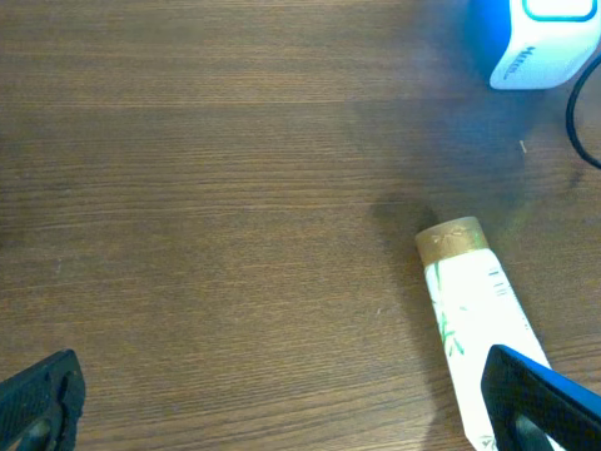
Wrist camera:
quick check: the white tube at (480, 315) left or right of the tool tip right
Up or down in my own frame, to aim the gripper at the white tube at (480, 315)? down
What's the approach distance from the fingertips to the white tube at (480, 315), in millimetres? 148 mm
